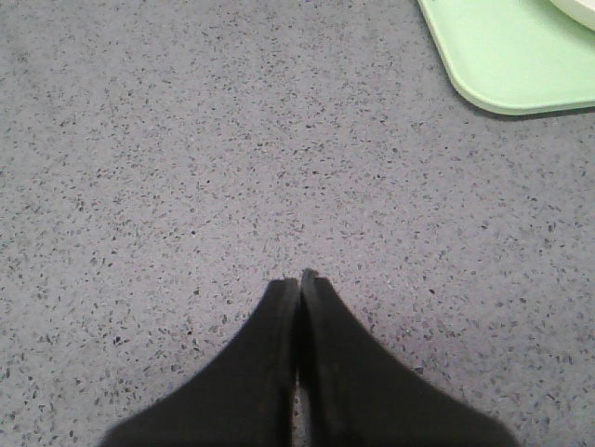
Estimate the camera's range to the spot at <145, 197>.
255 millimeters
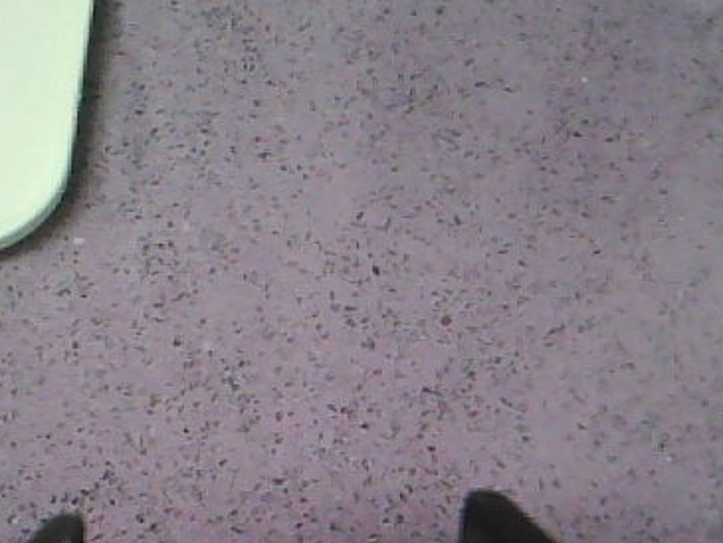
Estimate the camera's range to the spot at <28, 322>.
282 millimeters
